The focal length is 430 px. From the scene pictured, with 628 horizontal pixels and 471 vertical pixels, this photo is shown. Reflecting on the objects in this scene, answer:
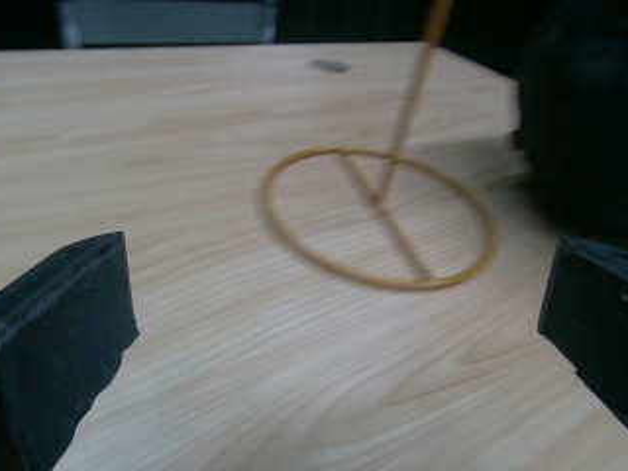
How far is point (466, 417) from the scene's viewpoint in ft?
0.607

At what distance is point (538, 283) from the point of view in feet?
0.863

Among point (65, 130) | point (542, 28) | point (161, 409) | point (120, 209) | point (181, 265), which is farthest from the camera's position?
point (65, 130)

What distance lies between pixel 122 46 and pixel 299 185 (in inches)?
66.35

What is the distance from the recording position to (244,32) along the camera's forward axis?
5.983ft

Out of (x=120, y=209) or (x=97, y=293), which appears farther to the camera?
(x=120, y=209)

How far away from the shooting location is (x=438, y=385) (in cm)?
19.5

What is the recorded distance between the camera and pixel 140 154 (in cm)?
30.8

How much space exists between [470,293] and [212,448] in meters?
0.162

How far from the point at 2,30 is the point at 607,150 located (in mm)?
1728

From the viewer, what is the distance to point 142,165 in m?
0.296

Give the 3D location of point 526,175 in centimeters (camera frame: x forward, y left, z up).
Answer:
(37.9, -18.6, 5.2)

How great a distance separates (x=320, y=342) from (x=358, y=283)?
1.89 inches

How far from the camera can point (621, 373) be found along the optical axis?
7.5 cm

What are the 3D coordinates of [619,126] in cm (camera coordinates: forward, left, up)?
(23.9, -16.7, 6.0)

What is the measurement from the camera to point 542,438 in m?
0.183

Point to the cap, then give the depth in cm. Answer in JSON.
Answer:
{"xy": [627, 118], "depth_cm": 23.4}

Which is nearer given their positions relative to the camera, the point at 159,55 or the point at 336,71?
the point at 159,55
